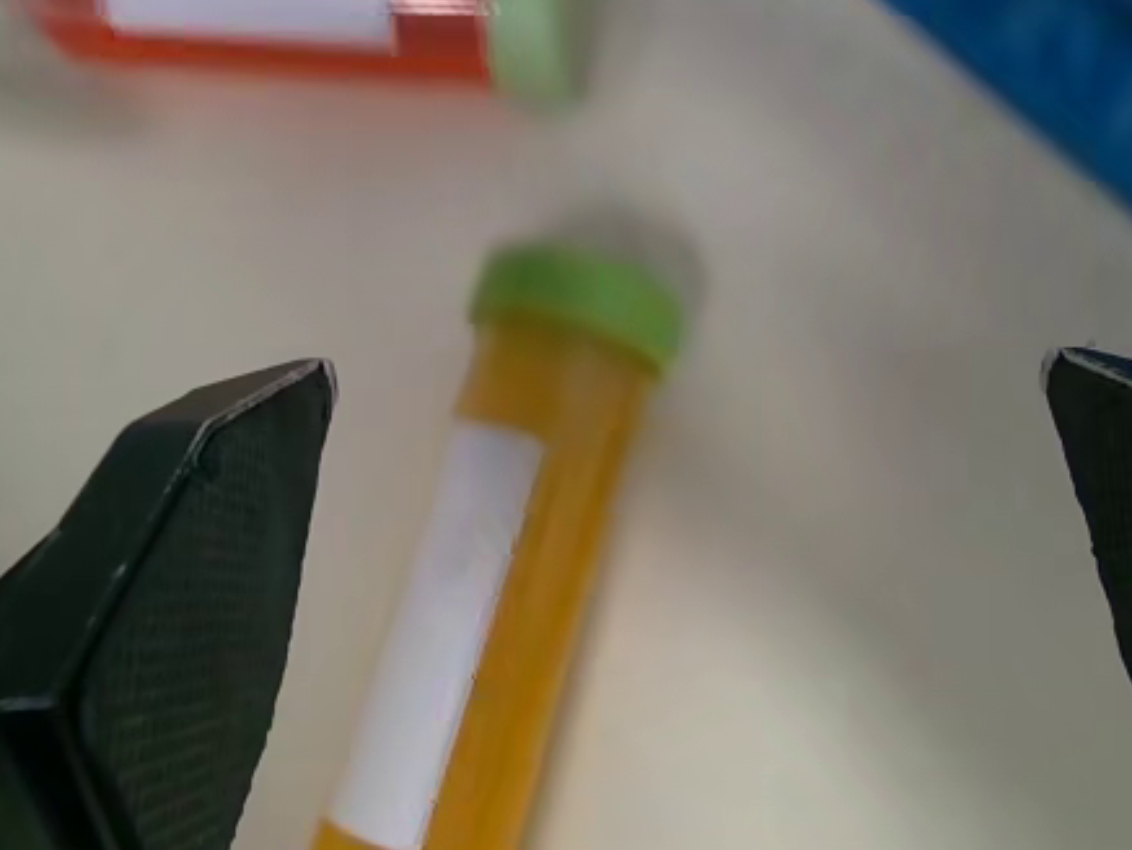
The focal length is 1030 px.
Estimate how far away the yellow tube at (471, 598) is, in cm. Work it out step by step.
True size ≈ 2.5 cm
Opposite edges: (410, 580), (576, 629)
Size in pixels = √((576 - 410)² + (629 - 580)²) = 173 px
Depth = focal length × true size / size in pixels = 1030 × 2.5 / 173 = 14.9 cm
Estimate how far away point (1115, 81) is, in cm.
18.0
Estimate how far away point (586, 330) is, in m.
0.158
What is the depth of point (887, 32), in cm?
20.6
